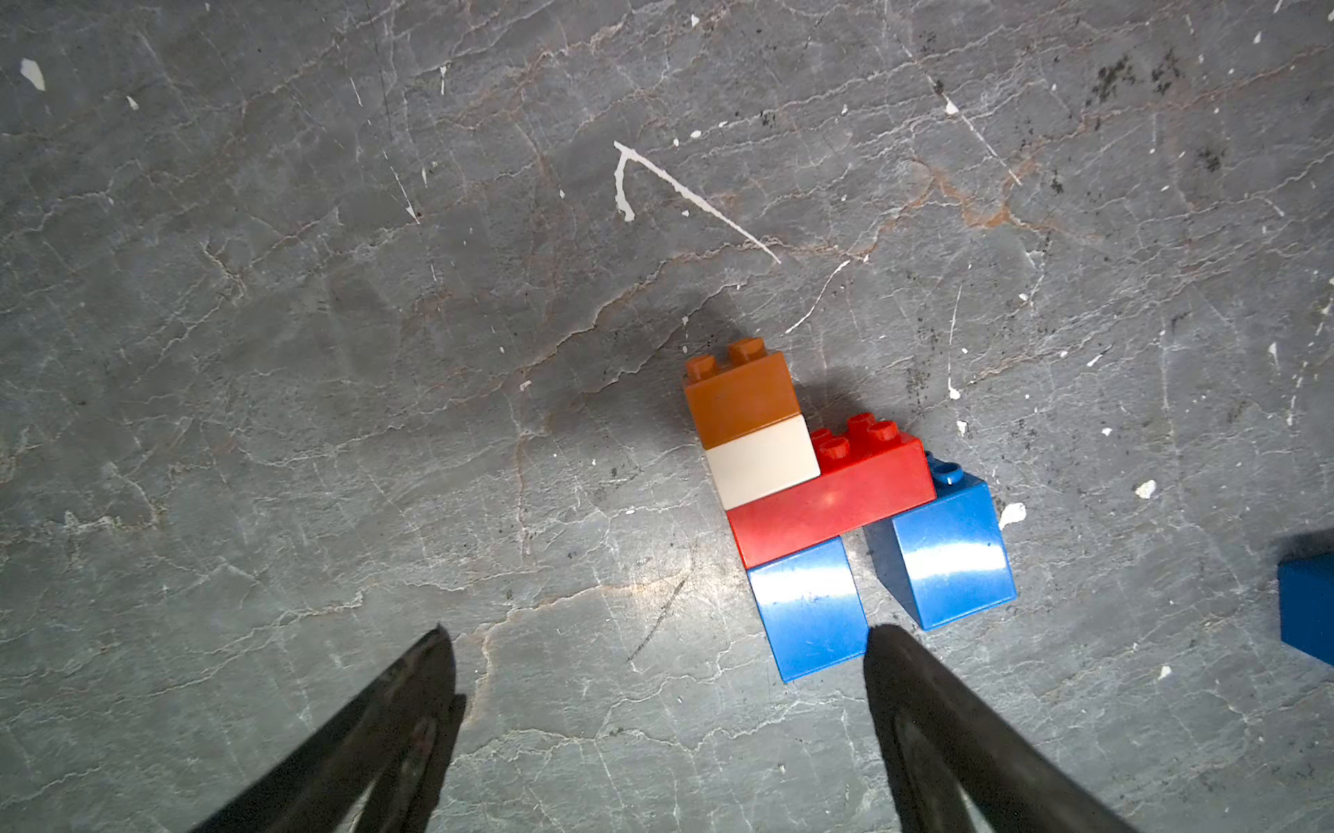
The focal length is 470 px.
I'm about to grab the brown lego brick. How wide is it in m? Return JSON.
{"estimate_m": 0.021}
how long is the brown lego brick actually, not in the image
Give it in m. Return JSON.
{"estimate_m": 0.031}
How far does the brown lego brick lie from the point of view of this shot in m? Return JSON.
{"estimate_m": 0.139}
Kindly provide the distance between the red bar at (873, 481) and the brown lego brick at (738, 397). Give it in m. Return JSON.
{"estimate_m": 0.048}
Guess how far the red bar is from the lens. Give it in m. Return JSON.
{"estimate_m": 0.143}
